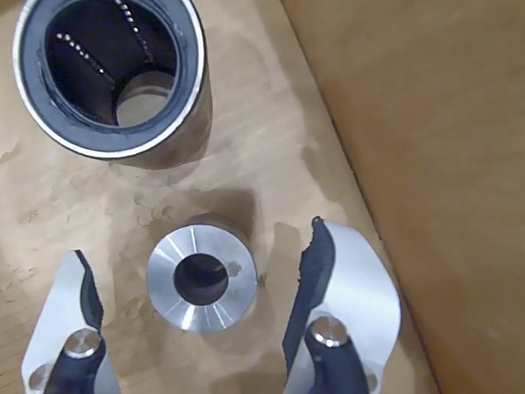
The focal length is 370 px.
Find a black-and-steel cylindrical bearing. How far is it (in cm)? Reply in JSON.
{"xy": [109, 33], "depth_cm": 10.9}
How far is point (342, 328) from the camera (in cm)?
8.5
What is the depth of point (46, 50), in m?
0.092
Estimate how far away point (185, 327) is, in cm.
12.3
